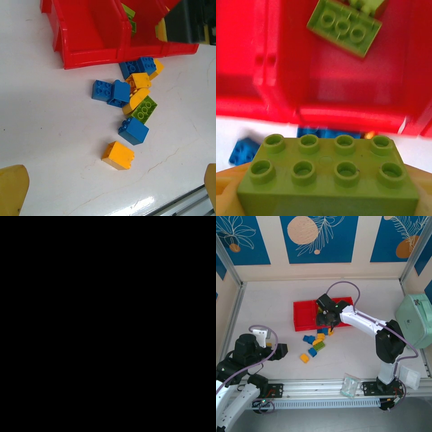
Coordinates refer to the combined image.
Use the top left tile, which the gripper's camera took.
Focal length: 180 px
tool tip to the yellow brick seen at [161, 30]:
24 centimeters
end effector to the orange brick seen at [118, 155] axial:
15 centimeters
